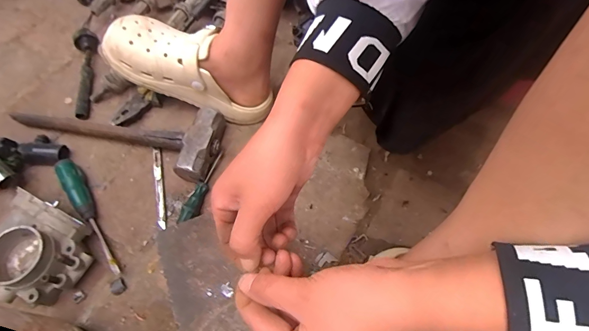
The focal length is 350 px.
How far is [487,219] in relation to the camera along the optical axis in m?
0.242

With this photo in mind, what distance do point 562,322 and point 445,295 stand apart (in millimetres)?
54

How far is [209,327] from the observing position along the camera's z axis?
0.351 m

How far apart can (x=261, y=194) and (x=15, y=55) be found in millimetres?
632

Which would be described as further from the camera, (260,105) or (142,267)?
(260,105)

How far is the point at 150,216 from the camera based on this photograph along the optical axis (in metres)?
0.469

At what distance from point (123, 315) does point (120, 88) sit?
1.176ft

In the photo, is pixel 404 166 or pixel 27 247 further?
pixel 404 166

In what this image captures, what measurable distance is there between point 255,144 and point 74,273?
30.6cm

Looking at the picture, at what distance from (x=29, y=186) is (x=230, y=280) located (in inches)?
13.40

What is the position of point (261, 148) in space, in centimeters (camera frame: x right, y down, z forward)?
(-2.5, -1.3, 25.7)

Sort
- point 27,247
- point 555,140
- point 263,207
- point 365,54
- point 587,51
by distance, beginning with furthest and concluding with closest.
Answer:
1. point 27,247
2. point 365,54
3. point 263,207
4. point 555,140
5. point 587,51

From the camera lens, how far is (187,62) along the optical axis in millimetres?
467

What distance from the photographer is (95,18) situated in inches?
25.23

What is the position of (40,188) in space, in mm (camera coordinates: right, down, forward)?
(-361, 33, 481)

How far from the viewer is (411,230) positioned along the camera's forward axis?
1.553 feet

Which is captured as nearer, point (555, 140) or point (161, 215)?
point (555, 140)

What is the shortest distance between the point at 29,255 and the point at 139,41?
30.5 cm

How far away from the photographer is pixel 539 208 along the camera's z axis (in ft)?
0.681

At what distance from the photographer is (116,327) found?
0.401 m

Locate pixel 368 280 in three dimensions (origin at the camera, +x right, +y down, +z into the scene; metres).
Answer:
(0.046, 0.072, 0.217)

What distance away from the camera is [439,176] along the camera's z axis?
20.19 inches

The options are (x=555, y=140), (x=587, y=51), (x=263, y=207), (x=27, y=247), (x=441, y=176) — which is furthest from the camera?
(x=441, y=176)
